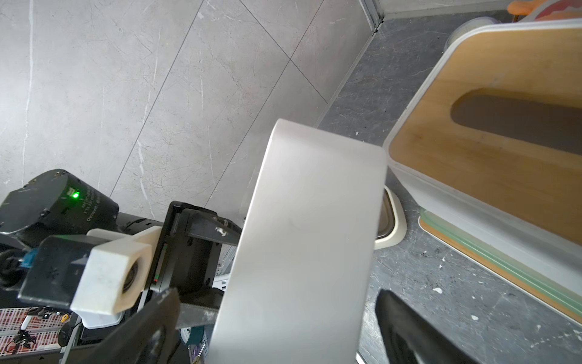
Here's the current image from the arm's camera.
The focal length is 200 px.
Q1. depth of the surface at (135, 281)
I need it in cm. Reply in plain English.
A1. 13.1 cm.

Q2. Need depth of the surface at (377, 109) from the camera. I need it in cm. Reply in plain English.
A2. The depth is 55.3 cm.

Q3. Is the surface at (434, 285) less than 20 cm from the camera? (Y/N)
A3. N.

Q4. Guess how far the surface at (348, 156) is from the lens. I need it in cm. Reply in plain English.
A4. Estimated at 9.6 cm.

Q5. How far does the camera sit from the surface at (389, 57), in cm? Reply in plain English.
A5. Depth: 57.7 cm.

Q6. At what distance from the camera does the surface at (61, 25) appear, in cm? Reply in plain English.
A6. Depth: 36.8 cm.

Q7. What's the camera's distance to the surface at (402, 320), in cm? Reply in plain English.
A7. The camera is 7.7 cm from the surface at (402, 320).

